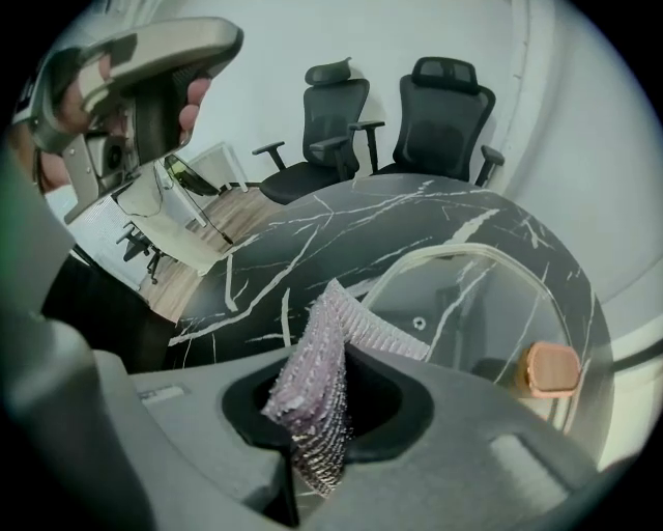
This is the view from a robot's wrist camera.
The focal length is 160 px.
**Question:** What's the length of the vector from the surface at x=441, y=179 to the surface at x=456, y=335 in centimetres? No need to be exact. Don't use digits.
**Answer:** Thirty-three centimetres

**Question:** Estimate the real-world distance between the surface at x=433, y=350 and the lid at x=467, y=295. [centimetres] No need to be exact. Don't use digits.
**Answer:** Eight centimetres

**Question:** Which one's nearer, the lid at x=467, y=295 or the surface at x=441, y=179?
**Answer:** The lid at x=467, y=295

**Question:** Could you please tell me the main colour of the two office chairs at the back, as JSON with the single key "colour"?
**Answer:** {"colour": "black"}

**Question:** Along the viewing direction, how far away is the surface at x=224, y=224 in centimetres? No need to be exact. Don't use digits.
**Answer:** One hundred fifty-five centimetres

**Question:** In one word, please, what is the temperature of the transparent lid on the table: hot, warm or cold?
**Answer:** Unknown

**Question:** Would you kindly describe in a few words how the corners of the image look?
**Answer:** Dark, with black vignetting.

